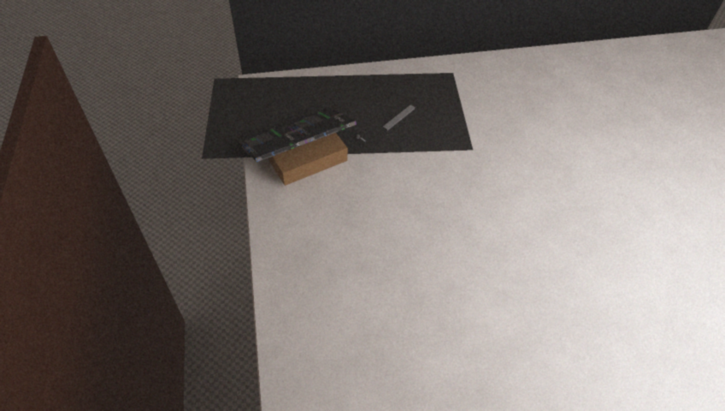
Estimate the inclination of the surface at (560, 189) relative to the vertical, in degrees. About 90 deg
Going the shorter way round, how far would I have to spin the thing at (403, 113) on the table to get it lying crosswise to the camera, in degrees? About 48 deg
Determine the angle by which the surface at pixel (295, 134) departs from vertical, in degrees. About 65 deg
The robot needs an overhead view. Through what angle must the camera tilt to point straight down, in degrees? About 39 deg
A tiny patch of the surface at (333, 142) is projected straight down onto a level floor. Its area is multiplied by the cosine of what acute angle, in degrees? About 0 deg
